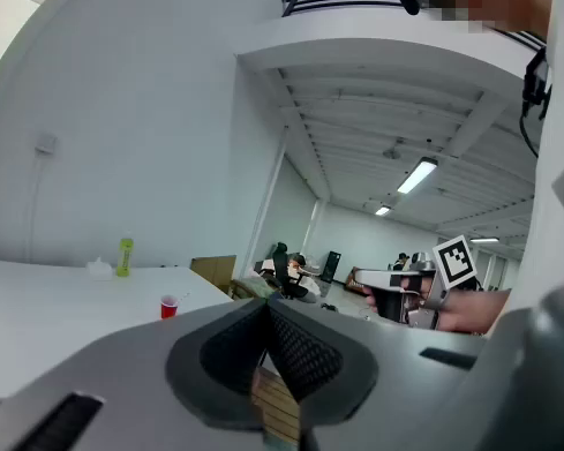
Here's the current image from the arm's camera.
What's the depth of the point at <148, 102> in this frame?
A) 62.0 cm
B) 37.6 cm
A
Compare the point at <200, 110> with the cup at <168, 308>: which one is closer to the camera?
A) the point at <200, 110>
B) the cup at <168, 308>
B
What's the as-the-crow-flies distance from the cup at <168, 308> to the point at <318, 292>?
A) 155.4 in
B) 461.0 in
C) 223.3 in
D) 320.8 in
A
